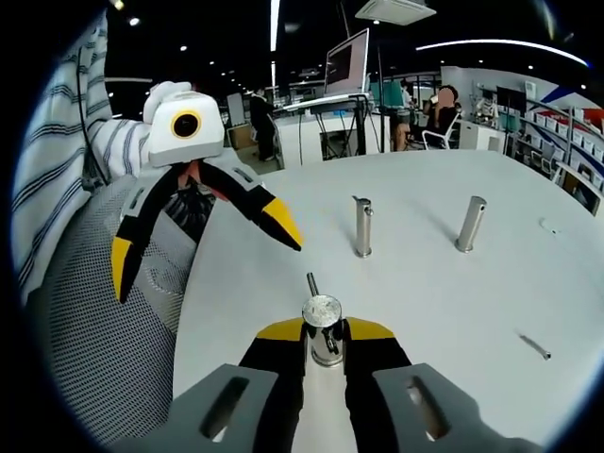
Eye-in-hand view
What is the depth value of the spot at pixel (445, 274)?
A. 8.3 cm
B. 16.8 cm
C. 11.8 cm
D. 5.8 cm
B. 16.8 cm
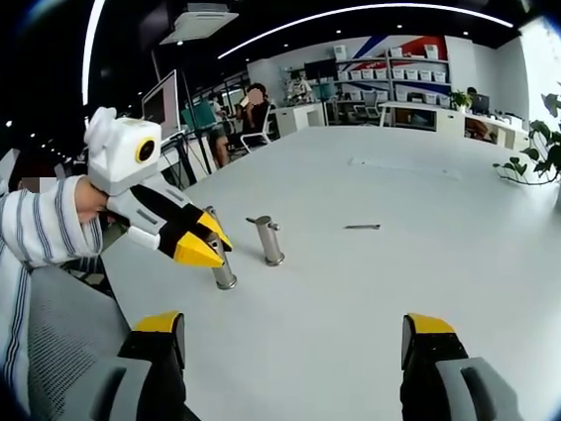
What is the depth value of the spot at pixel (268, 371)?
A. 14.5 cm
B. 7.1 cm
A. 14.5 cm
